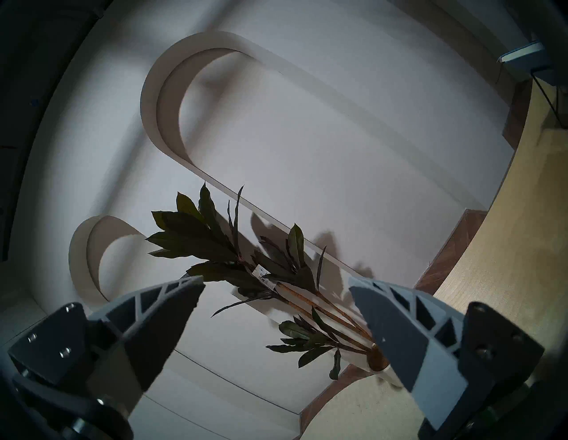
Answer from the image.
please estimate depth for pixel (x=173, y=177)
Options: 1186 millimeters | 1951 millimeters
1186 millimeters
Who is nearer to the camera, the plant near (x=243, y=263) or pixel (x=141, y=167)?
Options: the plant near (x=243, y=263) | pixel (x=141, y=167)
the plant near (x=243, y=263)
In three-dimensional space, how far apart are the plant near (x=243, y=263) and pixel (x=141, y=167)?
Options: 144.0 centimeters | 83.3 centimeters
83.3 centimeters
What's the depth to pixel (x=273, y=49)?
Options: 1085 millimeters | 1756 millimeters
1085 millimeters
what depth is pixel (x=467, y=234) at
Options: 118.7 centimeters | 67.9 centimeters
118.7 centimeters
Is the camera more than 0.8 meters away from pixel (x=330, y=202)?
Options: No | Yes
Yes
